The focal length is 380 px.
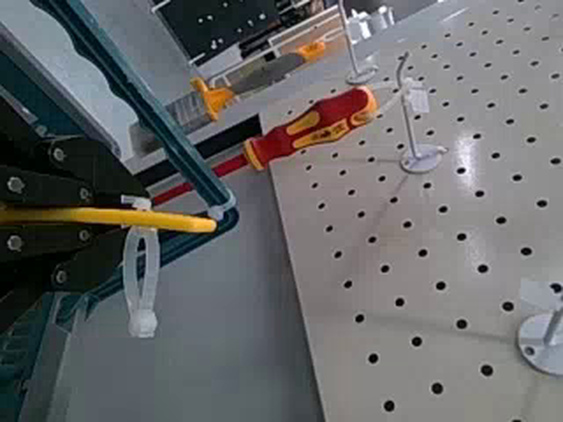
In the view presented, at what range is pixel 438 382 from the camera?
0.21 meters

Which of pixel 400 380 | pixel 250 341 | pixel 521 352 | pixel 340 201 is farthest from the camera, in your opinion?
pixel 340 201

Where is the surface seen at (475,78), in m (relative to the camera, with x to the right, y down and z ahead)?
(0.189, -0.129, 0.357)

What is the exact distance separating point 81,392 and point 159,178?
0.28 meters

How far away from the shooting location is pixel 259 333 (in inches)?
12.37

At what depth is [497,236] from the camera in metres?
0.25

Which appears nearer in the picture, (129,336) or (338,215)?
(338,215)

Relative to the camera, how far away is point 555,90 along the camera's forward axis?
0.999ft

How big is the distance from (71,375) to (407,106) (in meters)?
0.28

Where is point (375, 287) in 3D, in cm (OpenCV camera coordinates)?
(6.6, 5.4, 26.3)

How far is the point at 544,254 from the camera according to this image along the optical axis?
0.742 ft

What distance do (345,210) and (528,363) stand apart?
0.17 m

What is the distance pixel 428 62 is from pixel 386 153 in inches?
5.63

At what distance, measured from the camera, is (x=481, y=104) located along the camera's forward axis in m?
0.33

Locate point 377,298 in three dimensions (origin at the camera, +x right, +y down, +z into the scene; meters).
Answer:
(0.066, 0.060, 0.258)

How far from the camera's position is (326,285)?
0.28 metres

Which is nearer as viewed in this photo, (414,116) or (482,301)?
(482,301)

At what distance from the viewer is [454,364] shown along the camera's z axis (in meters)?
0.21

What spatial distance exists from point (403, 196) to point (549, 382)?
161 millimetres

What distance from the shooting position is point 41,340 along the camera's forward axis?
224 millimetres

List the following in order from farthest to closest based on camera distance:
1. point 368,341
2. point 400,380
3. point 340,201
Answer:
point 340,201
point 368,341
point 400,380

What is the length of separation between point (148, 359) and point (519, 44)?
465 mm

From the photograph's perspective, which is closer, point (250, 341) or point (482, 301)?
point (482, 301)
